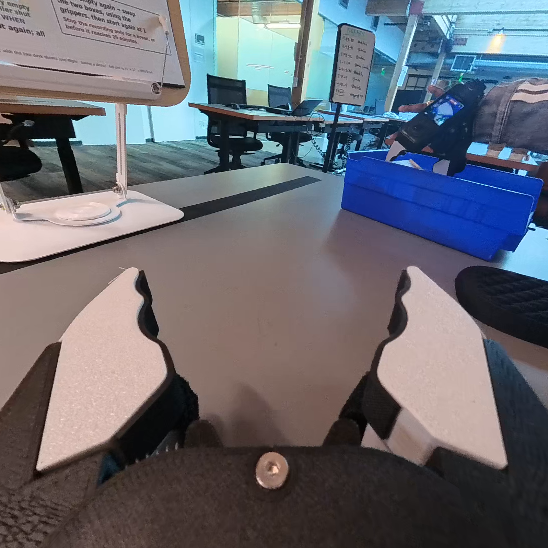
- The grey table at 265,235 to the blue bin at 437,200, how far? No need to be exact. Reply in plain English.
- Roughly 27 centimeters.
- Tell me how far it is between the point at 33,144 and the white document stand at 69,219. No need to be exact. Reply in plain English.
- It comes to 468 centimeters.
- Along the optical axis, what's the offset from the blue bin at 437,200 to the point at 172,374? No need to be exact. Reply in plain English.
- Around -36 centimeters, I think.
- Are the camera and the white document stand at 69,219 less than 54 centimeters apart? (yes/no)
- yes
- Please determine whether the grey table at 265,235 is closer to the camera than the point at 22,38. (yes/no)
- no
